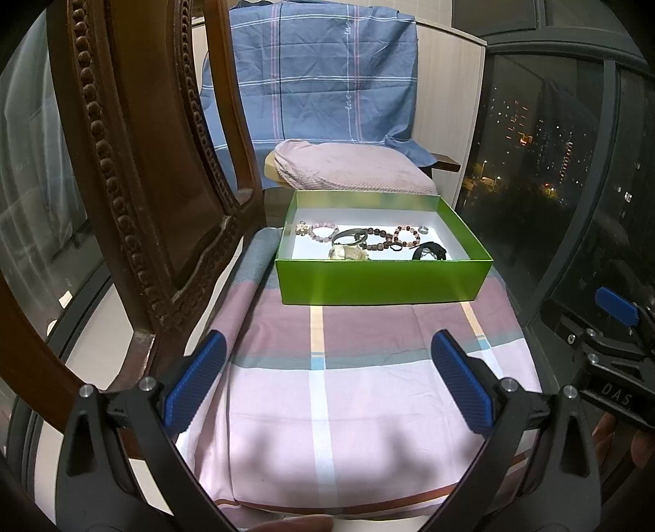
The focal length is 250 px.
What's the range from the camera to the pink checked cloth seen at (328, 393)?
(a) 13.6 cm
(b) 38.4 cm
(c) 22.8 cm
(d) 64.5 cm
(c) 22.8 cm
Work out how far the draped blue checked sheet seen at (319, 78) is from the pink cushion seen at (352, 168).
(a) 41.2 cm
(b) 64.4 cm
(b) 64.4 cm
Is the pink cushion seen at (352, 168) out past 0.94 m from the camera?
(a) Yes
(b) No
(b) No
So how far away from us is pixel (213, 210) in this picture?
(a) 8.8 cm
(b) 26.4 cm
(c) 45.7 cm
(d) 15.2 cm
(b) 26.4 cm
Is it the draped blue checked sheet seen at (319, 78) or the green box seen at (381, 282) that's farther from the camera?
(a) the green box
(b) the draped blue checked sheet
(b) the draped blue checked sheet
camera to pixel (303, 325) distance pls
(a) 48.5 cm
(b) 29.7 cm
(b) 29.7 cm
